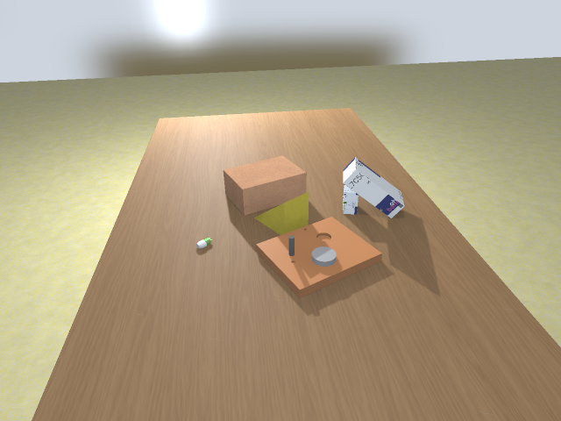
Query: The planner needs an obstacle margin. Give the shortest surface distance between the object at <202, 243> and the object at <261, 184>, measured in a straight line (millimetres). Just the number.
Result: 123
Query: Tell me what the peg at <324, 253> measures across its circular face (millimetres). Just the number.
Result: 48
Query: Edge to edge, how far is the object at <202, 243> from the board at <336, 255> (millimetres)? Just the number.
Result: 103
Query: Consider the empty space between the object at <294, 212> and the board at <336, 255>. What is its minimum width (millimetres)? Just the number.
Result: 9
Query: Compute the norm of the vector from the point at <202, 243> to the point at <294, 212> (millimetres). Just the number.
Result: 207
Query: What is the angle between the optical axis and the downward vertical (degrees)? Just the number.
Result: 59
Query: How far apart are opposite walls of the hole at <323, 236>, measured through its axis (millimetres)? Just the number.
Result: 31
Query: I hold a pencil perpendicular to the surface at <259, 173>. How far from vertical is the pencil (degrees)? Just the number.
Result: 0
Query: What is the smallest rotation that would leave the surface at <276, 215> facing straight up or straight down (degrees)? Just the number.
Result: 90
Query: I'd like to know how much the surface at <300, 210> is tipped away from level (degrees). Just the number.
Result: 90
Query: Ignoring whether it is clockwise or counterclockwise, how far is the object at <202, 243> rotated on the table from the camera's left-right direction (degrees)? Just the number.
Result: 44
